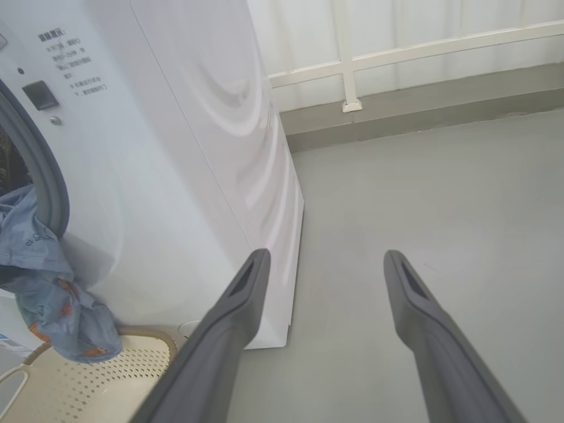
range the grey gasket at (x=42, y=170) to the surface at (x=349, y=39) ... 100 centimeters
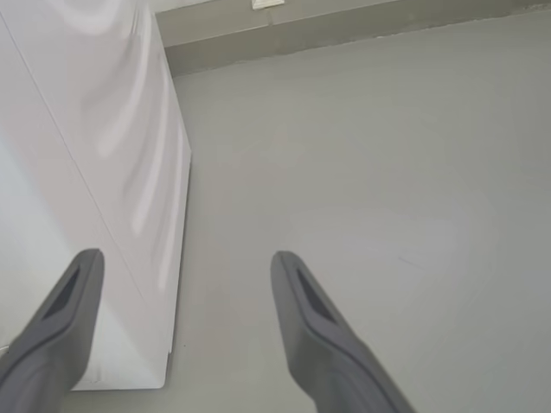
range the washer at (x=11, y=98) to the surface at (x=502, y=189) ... 60 centimeters
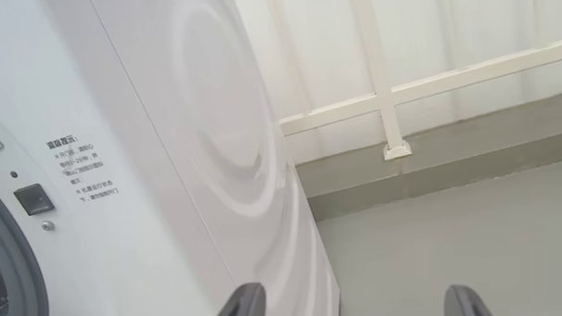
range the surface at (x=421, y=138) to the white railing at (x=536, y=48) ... 36 centimeters
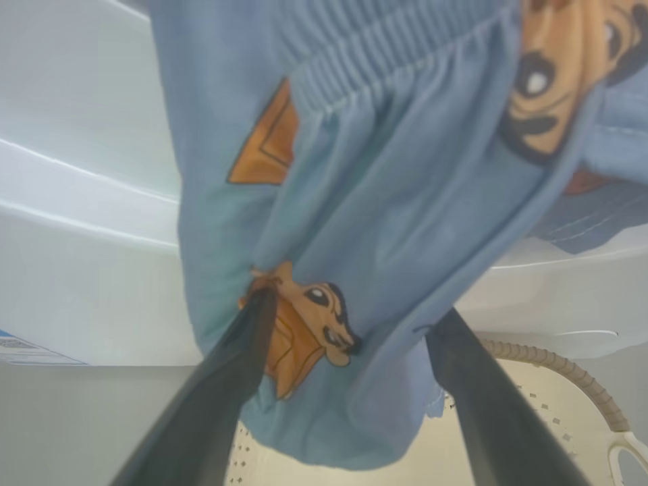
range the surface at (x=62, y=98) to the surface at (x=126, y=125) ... 2 centimeters
